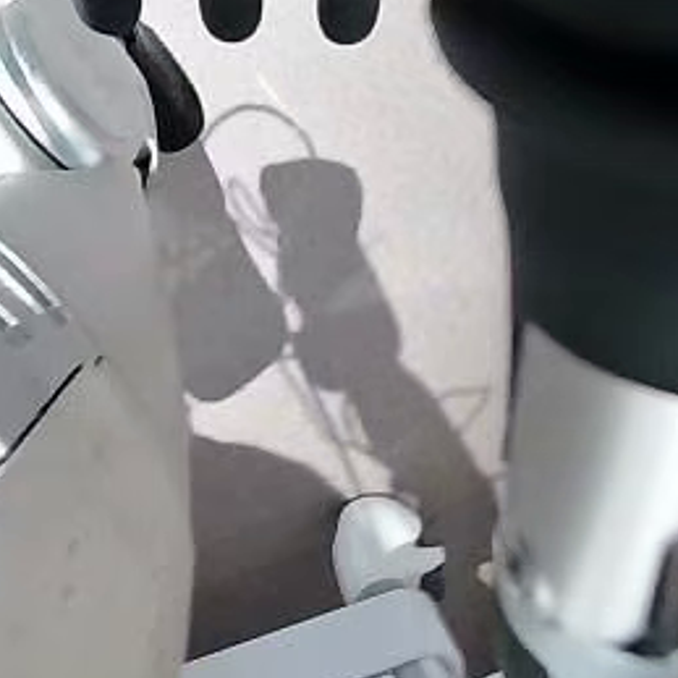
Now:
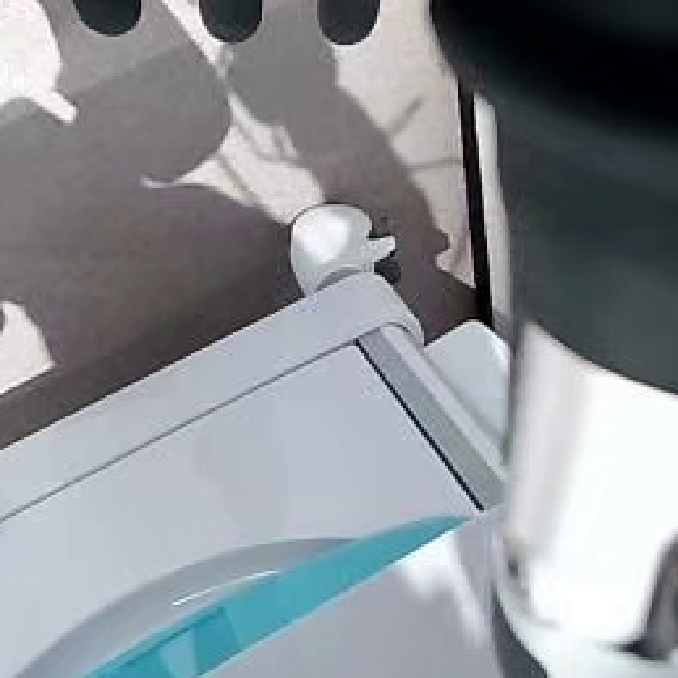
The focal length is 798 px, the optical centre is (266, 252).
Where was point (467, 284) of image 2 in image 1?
hidden
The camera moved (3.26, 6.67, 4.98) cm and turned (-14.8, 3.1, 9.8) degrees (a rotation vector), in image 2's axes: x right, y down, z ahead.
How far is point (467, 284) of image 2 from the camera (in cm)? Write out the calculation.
Match in image 1: hidden, so can't triangulate
Depth ~ 92.9 cm
